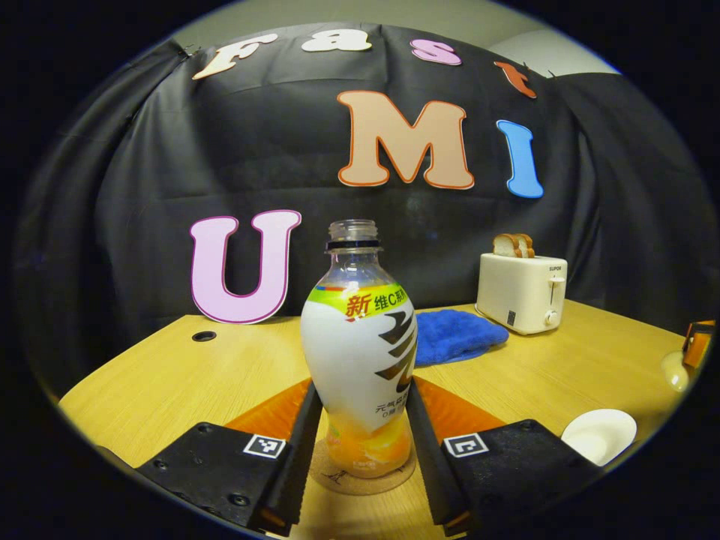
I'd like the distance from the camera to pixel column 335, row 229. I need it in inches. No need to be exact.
4 in
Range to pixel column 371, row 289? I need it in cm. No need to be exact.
10 cm
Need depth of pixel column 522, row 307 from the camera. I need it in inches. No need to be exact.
14 in
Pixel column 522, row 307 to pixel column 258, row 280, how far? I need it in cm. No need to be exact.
57 cm
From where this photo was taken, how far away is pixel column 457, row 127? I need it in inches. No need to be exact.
20 in
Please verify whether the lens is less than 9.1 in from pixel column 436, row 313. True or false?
false
